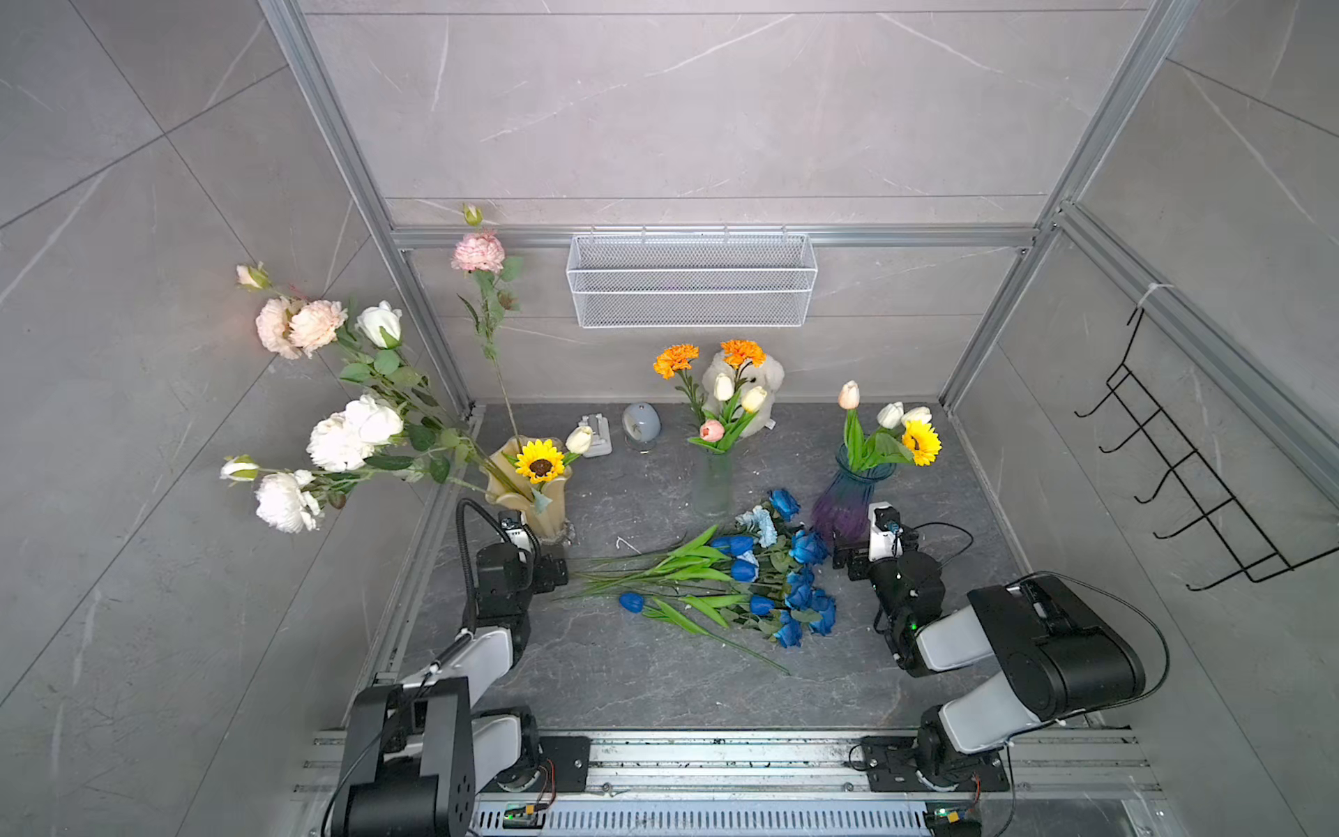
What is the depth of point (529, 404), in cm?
123.4
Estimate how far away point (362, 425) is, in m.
0.549
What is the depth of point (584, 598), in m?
0.918
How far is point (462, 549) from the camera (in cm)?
66.4
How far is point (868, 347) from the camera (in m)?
1.131
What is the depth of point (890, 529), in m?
0.770
